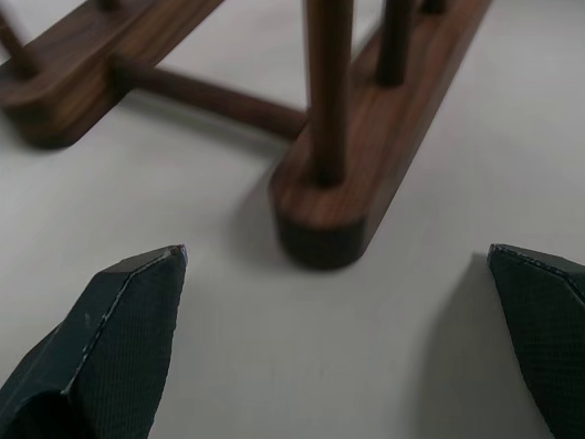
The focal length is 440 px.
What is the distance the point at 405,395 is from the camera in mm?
90

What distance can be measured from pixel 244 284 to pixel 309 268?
0.054ft

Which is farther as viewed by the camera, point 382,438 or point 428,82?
point 428,82

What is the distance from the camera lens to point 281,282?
10.8cm

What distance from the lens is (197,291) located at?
107 mm

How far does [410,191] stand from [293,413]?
0.067 m

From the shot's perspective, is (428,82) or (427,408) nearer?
(427,408)

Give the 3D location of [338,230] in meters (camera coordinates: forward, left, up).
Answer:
(0.095, -0.010, -0.002)

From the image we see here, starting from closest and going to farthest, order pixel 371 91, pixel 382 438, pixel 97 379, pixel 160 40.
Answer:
pixel 97 379, pixel 382 438, pixel 371 91, pixel 160 40

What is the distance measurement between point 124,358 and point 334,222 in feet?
0.160

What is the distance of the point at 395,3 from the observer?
10.4 cm

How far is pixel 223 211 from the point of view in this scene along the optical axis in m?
0.121

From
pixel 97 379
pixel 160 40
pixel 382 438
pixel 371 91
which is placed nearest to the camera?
pixel 97 379

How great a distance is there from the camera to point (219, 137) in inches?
5.52

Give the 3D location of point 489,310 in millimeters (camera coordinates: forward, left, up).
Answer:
(100, -46, -21)

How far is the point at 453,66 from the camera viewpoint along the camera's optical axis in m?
0.139

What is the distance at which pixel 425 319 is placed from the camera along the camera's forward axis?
0.328ft

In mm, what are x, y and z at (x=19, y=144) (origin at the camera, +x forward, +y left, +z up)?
(149, 93, 26)

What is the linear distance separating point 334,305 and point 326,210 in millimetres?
24

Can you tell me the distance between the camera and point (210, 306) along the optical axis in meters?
0.105

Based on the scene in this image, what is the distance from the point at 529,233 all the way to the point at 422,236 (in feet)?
0.088

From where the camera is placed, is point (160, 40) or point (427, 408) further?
point (160, 40)
